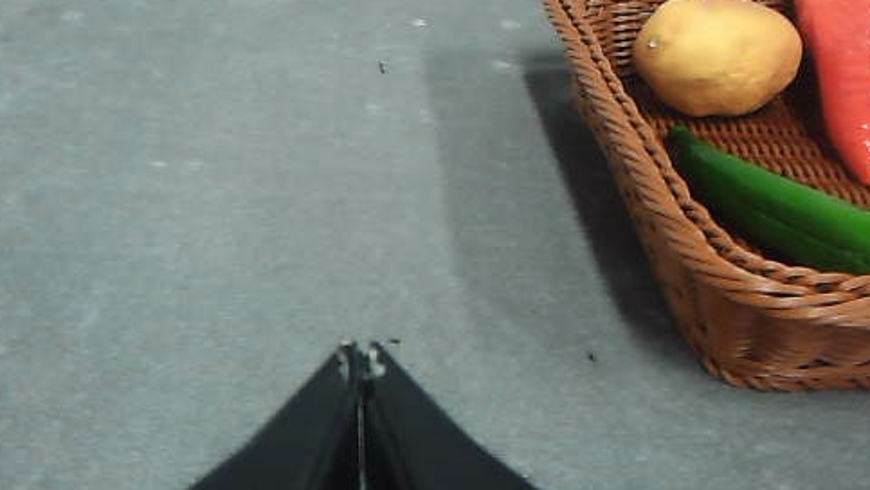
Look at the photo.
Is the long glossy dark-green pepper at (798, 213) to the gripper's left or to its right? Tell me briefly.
Right!
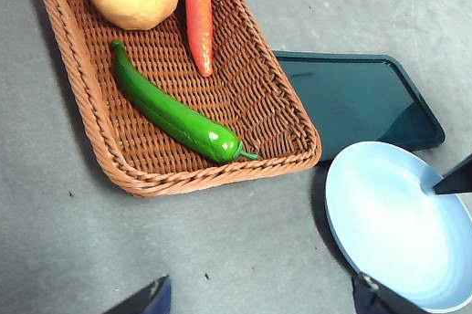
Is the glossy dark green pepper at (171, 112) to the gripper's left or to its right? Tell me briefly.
Left!
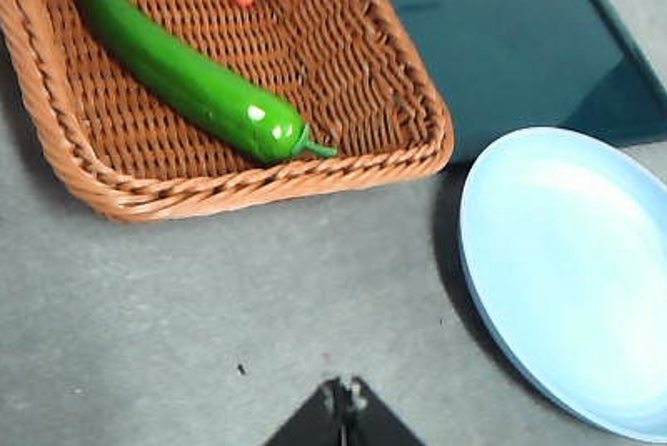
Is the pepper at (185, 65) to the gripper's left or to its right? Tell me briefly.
Left!
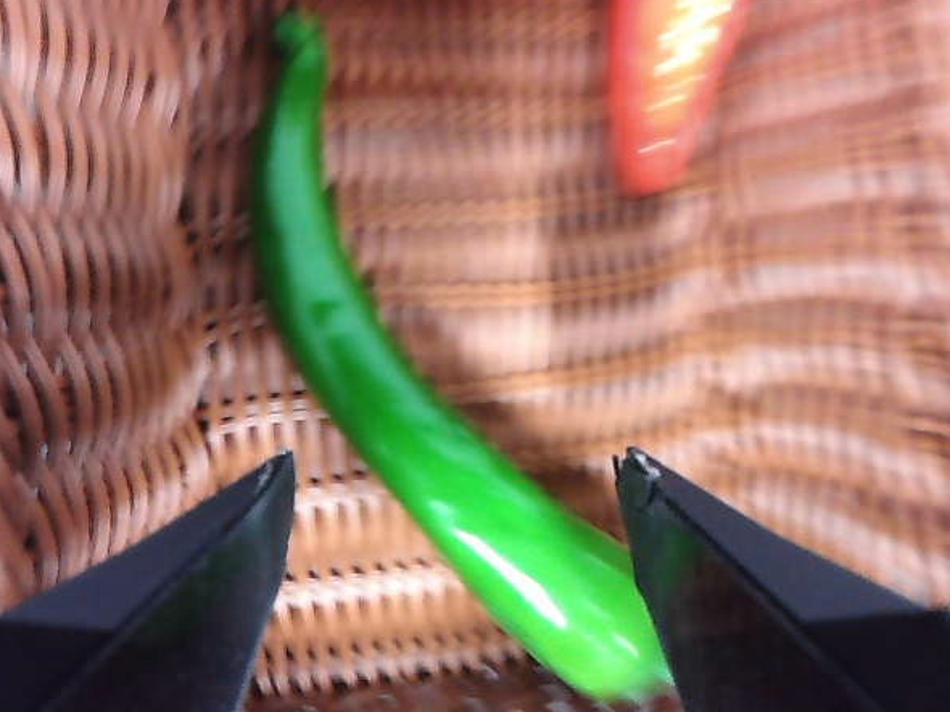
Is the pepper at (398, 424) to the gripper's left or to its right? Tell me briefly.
Left!
